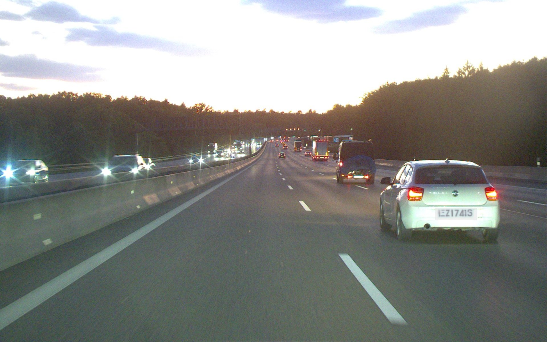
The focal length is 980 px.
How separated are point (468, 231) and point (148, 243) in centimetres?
522

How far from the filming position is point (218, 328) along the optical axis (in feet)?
27.7

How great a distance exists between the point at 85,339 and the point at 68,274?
434cm

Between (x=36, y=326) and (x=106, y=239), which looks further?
(x=106, y=239)

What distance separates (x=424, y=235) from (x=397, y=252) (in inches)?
42.3

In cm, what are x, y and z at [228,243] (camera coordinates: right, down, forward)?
(-72, 125, 1627)

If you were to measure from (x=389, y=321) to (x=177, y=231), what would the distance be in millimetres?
10201

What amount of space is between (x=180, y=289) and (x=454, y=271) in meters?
3.73

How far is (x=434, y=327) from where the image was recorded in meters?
8.50

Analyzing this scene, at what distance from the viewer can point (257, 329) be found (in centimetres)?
831

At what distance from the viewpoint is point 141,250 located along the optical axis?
14972 millimetres

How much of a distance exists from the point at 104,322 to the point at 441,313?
3.17 m

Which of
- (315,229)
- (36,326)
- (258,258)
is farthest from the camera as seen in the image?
(315,229)

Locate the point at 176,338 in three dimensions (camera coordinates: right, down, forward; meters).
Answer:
(-0.78, 1.39, 8.02)

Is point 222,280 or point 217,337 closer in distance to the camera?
point 217,337

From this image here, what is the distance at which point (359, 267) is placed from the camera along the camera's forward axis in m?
12.8

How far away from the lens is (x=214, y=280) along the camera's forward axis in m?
11.5

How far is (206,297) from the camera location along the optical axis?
33.3 feet

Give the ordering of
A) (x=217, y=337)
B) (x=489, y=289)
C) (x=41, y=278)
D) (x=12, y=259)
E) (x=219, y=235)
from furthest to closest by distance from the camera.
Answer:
1. (x=219, y=235)
2. (x=12, y=259)
3. (x=41, y=278)
4. (x=489, y=289)
5. (x=217, y=337)

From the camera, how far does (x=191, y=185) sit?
39.0 metres

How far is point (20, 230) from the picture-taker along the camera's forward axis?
546 inches

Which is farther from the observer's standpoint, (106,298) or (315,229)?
(315,229)

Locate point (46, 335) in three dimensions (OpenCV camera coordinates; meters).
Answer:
(-1.86, 1.38, 8.10)
